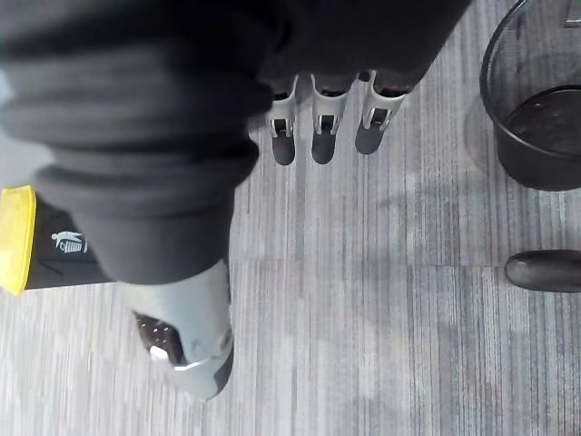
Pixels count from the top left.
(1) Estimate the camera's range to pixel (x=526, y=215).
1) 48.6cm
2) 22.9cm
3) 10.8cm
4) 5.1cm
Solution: 1)
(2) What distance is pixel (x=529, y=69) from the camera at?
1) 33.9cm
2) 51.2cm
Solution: 2)
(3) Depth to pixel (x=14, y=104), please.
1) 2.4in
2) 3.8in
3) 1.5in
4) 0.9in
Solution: 3)
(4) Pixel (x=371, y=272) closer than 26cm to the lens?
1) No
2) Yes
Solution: 1)
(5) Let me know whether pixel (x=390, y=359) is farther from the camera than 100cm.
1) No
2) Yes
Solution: 1)
